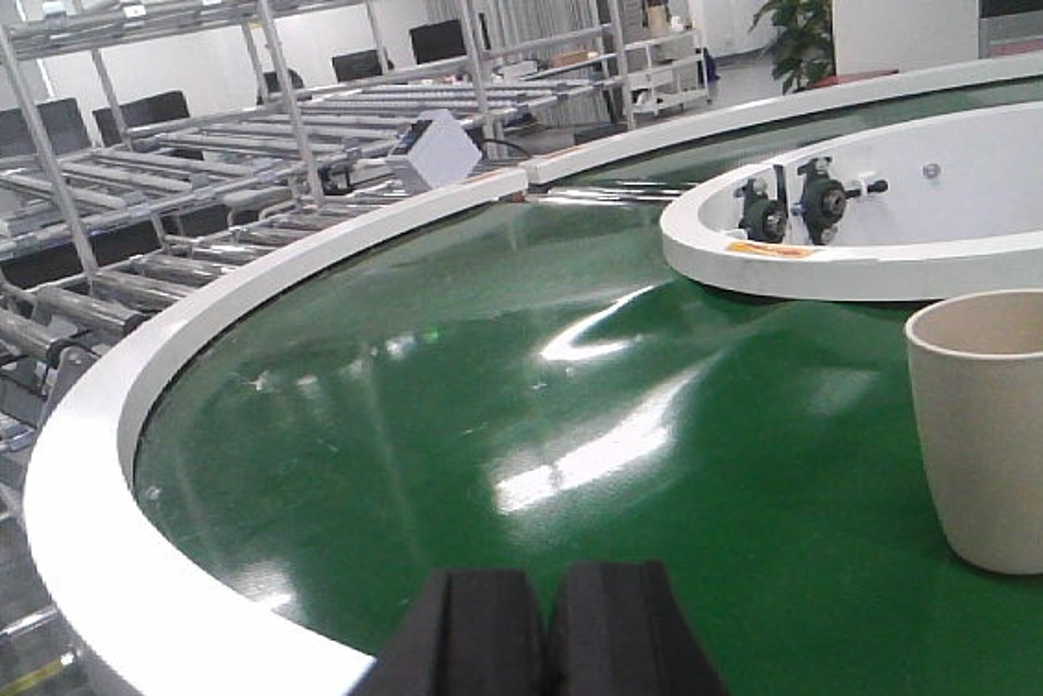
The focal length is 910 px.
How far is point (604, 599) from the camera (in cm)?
10.4
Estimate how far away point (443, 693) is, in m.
0.091
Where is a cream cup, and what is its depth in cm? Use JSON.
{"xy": [1016, 429], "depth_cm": 33.9}
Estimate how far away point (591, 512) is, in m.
0.488
